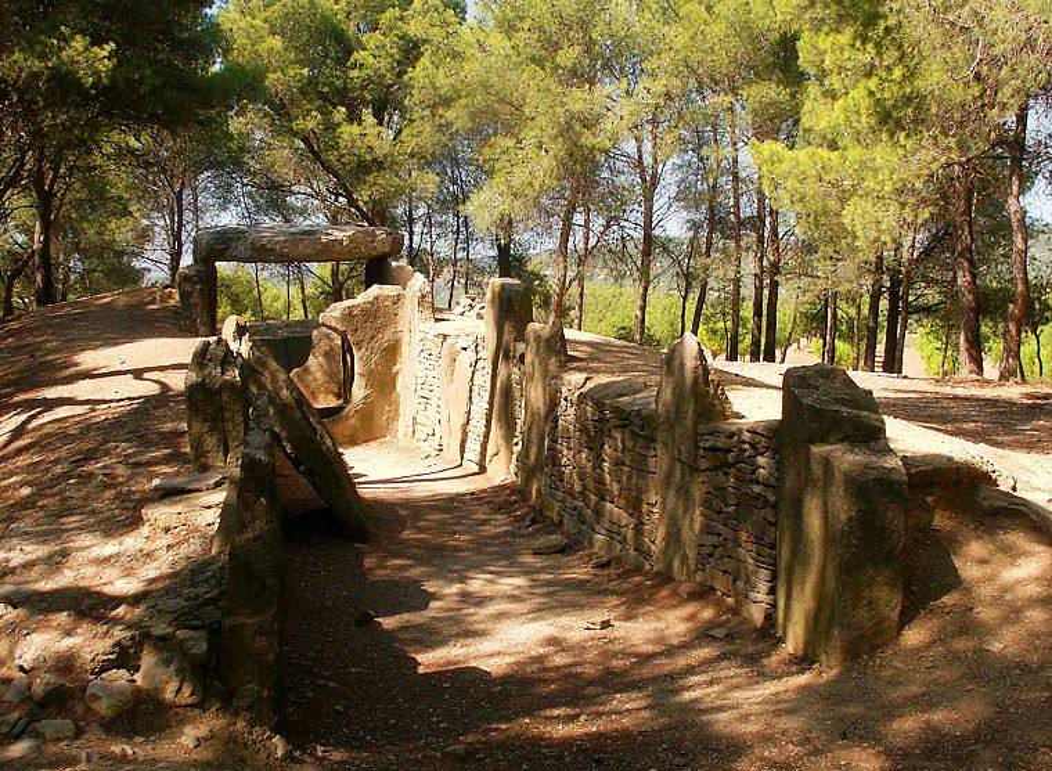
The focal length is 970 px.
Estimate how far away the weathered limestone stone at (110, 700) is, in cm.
447.3
